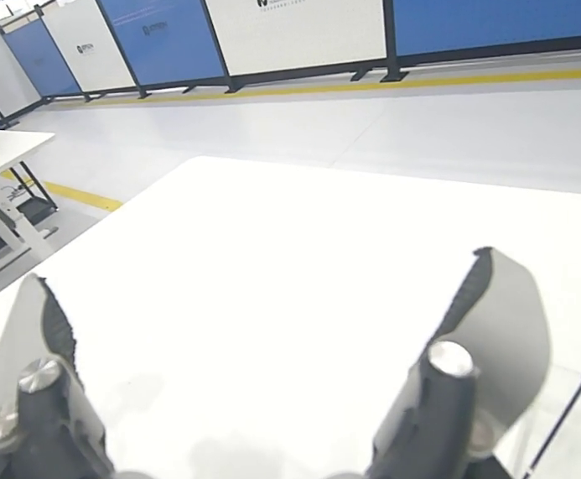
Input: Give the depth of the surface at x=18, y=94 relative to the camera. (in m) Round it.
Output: The distance from the camera to the surface at x=18, y=94 comes out to 4.1 m.
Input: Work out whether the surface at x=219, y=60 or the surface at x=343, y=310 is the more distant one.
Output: From the camera's viewpoint, the farther of the surface at x=219, y=60 and the surface at x=343, y=310 is the surface at x=219, y=60.
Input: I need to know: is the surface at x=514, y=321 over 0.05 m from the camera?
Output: yep
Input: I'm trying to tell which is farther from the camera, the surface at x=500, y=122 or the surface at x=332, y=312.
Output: Of the pair the surface at x=500, y=122 and the surface at x=332, y=312, the one farther out is the surface at x=500, y=122.
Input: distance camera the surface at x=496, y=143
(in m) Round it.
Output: Along the camera's viewing axis, the surface at x=496, y=143 is 1.6 m out.
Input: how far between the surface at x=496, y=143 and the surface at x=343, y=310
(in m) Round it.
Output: Straight-line distance, the surface at x=496, y=143 to the surface at x=343, y=310: 1.5 m.
